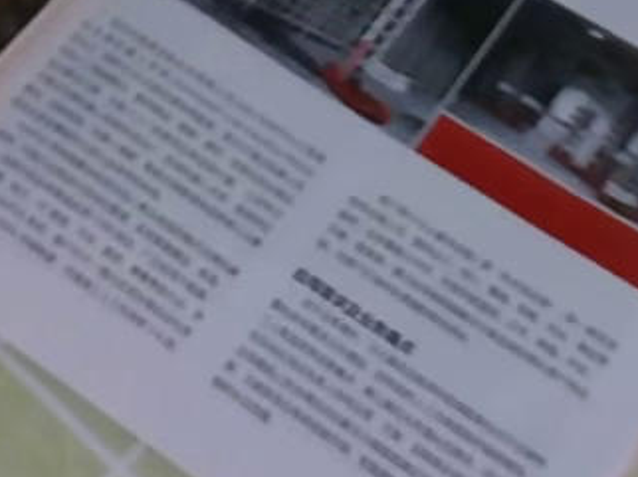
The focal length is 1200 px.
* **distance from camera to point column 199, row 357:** 313 mm
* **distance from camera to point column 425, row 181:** 329 mm
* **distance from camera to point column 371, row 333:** 315 mm
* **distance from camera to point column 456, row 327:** 316 mm
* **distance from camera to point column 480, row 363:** 313 mm
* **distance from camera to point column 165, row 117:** 336 mm
